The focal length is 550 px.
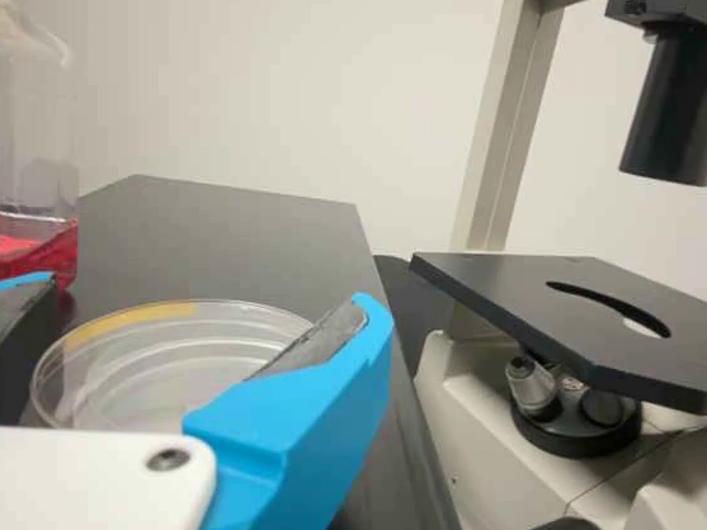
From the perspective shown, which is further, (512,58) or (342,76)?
(342,76)

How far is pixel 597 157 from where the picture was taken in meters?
0.821

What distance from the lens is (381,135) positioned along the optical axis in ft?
2.649

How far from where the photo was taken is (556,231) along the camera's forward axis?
0.848m

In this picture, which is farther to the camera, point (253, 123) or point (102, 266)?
point (253, 123)

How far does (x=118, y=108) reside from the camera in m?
0.786

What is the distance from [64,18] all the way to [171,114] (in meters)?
0.177

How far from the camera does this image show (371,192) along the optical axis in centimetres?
83.3

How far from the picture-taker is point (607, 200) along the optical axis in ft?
2.751

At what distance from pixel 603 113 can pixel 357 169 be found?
0.373 meters

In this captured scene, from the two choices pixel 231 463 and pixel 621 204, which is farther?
pixel 621 204

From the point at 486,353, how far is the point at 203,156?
624 millimetres

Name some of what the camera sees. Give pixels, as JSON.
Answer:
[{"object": "dish", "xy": [144, 367]}, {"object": "microscope", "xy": [601, 372]}]

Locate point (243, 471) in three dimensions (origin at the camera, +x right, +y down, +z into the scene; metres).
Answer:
(-0.014, 0.026, 0.071)

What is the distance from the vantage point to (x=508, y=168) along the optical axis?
29.7 centimetres

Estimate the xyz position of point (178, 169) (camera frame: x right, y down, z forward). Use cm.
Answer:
(-25.0, -13.8, 80.2)

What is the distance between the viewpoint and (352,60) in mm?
776

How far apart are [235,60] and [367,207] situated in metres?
0.276
